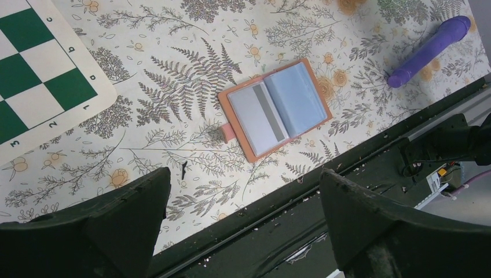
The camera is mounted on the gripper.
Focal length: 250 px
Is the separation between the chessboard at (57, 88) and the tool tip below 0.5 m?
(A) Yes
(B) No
(A)
